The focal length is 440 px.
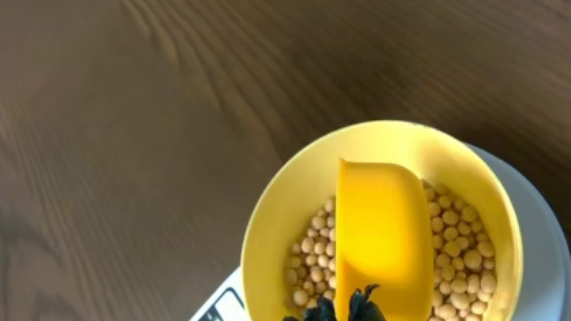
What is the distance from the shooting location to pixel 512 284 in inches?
5.93

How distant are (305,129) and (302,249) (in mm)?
116

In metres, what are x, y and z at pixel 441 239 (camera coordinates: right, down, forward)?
(0.072, 0.036, 0.196)

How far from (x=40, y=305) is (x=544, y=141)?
1.285ft

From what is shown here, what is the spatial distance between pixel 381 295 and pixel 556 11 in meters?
0.242

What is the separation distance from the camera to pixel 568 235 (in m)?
0.216

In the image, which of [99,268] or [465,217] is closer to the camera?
[465,217]

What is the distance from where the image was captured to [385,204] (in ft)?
0.433

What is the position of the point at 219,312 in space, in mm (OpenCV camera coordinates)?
(-40, 93, 271)

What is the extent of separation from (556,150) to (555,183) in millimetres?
20

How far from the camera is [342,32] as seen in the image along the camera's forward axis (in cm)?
34.0

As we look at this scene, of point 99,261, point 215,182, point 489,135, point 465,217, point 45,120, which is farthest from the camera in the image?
point 45,120

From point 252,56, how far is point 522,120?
8.47 inches

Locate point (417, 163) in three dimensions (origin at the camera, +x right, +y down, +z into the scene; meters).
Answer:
(0.062, 0.001, 0.202)

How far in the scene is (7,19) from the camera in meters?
0.586

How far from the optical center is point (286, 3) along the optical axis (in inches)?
14.92

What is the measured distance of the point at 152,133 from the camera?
1.281 ft

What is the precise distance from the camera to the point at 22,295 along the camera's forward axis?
15.21 inches

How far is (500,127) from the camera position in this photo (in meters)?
0.255

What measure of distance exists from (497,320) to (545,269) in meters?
0.043

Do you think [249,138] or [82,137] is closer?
[249,138]

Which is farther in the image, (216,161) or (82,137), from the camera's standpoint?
(82,137)

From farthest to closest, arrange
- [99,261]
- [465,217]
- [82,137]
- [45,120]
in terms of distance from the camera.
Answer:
[45,120] > [82,137] > [99,261] > [465,217]
